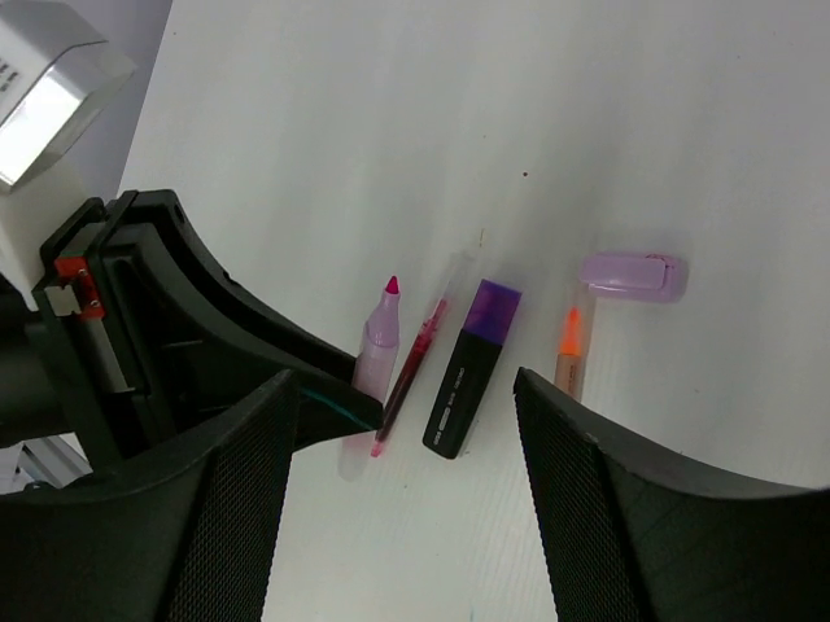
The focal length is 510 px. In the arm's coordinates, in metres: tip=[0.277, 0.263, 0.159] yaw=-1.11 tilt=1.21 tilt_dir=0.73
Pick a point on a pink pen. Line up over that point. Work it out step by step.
Pink pen: at (381, 331)
Where the gripper would land: (567, 409)
Gap right in the picture ≈ -0.034 m
Gap up in the picture ≈ 0.026 m
Picture right, in the arm's axes = (cos(yaw), sin(yaw)) = (cos(-1.11), sin(-1.11)) = (0.445, -0.896)
Picture up, in the arm's axes = (-sin(yaw), cos(yaw)) = (0.896, 0.445)
Move = gap right * picture right + gap up * picture up = -0.034 * (0.445, -0.896) + 0.026 * (0.896, 0.445) = (0.008, 0.042) m
Target = tip + move = (0.277, 0.263) + (0.008, 0.042) = (0.285, 0.305) m
Distance to move = sqrt(0.008^2 + 0.042^2) = 0.043 m
Lined up already (within 0.02 m)? 0.043 >= 0.02, so no
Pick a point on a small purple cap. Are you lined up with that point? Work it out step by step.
Small purple cap: at (488, 320)
Where the gripper would land: (567, 409)
Gap right in the picture ≈ -0.036 m
Gap up in the picture ≈ 0.050 m
Picture right, in the arm's axes = (cos(yaw), sin(yaw)) = (cos(-1.11), sin(-1.11)) = (0.445, -0.896)
Picture up, in the arm's axes = (-sin(yaw), cos(yaw)) = (0.896, 0.445)
Move = gap right * picture right + gap up * picture up = -0.036 * (0.445, -0.896) + 0.050 * (0.896, 0.445) = (0.029, 0.055) m
Target = tip + move = (0.277, 0.263) + (0.029, 0.055) = (0.306, 0.318) m
Distance to move = sqrt(0.029^2 + 0.055^2) = 0.062 m
Lined up (within 0.02 m)? 0.062 >= 0.02, so no
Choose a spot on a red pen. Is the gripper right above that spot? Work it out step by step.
Red pen: at (459, 264)
Where the gripper would land: (567, 409)
Gap right in the picture ≈ -0.059 m
Gap up in the picture ≈ 0.092 m
Picture right, in the arm's axes = (cos(yaw), sin(yaw)) = (cos(-1.11), sin(-1.11)) = (0.445, -0.896)
Picture up, in the arm's axes = (-sin(yaw), cos(yaw)) = (0.896, 0.445)
Move = gap right * picture right + gap up * picture up = -0.059 * (0.445, -0.896) + 0.092 * (0.896, 0.445) = (0.056, 0.094) m
Target = tip + move = (0.277, 0.263) + (0.056, 0.094) = (0.333, 0.357) m
Distance to move = sqrt(0.056^2 + 0.094^2) = 0.109 m
Lined up (within 0.02 m)? 0.109 >= 0.02, so no
